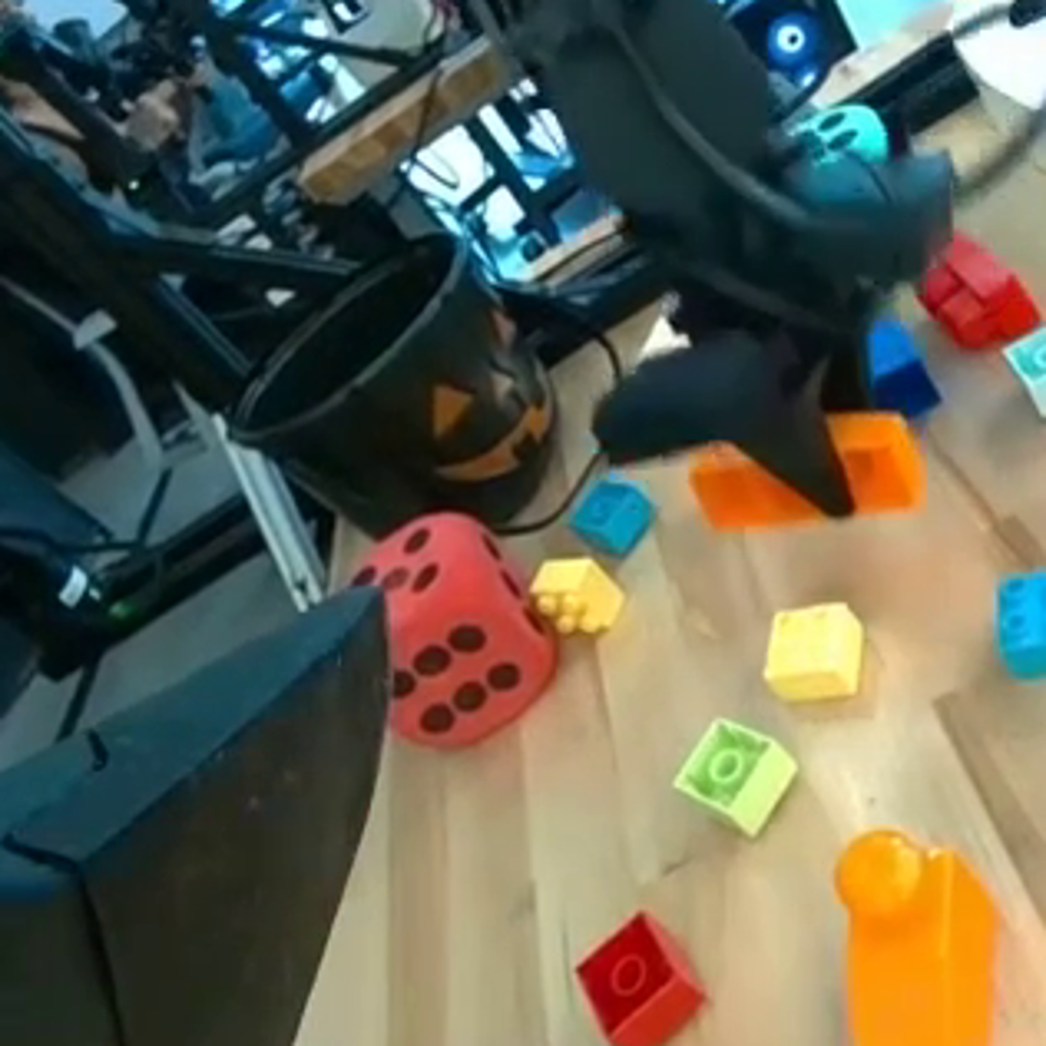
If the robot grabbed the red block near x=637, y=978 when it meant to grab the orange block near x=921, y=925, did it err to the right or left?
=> left
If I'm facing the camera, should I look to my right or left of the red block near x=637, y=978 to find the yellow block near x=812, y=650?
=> left
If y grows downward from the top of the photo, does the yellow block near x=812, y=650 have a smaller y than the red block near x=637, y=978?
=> yes
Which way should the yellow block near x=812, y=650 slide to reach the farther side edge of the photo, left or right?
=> left
